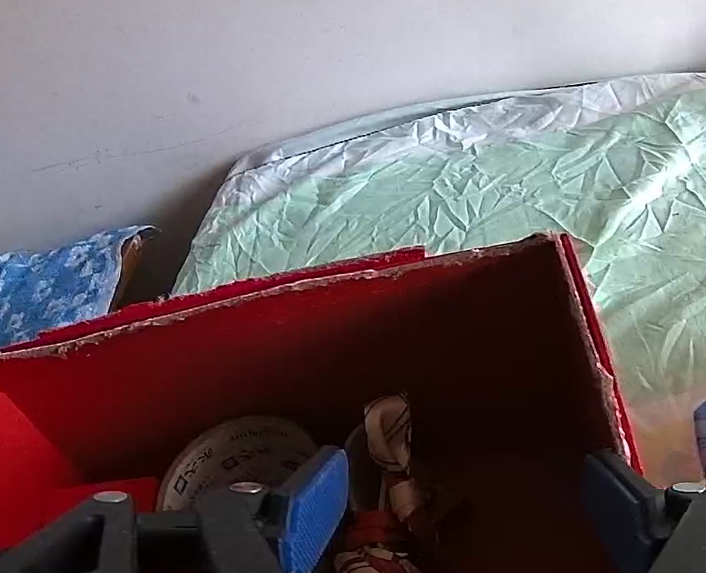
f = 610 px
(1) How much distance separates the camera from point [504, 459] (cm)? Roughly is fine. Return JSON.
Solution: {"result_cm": 28}
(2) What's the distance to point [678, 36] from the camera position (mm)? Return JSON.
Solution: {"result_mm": 476}
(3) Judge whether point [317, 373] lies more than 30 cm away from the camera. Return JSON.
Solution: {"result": false}
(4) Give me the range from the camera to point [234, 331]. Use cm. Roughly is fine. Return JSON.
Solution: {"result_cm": 24}
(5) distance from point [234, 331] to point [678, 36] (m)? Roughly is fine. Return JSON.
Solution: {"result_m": 0.48}
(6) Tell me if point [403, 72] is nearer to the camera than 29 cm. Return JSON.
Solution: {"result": false}
